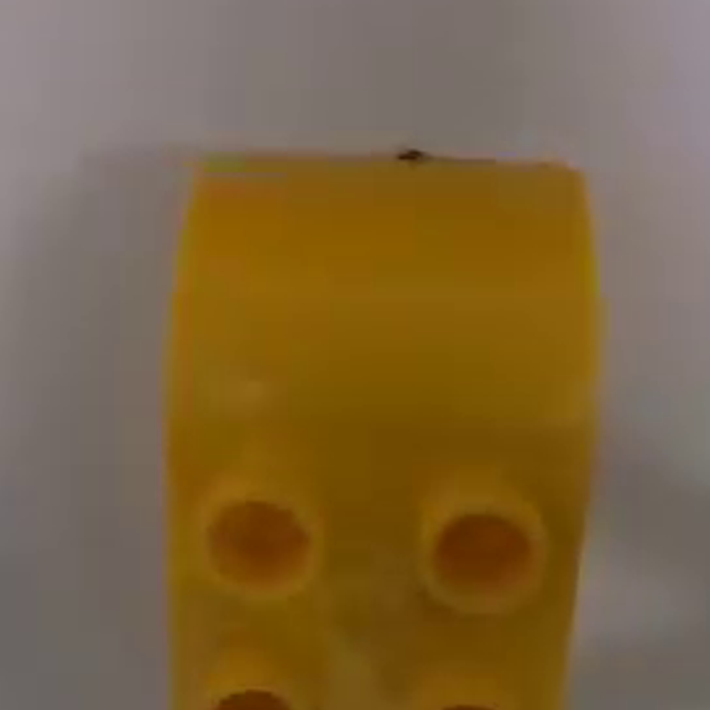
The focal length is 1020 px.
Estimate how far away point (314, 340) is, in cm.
7.4
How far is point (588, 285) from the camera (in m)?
0.075
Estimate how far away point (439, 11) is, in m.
0.086
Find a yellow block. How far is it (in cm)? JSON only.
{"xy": [385, 494], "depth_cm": 7.5}
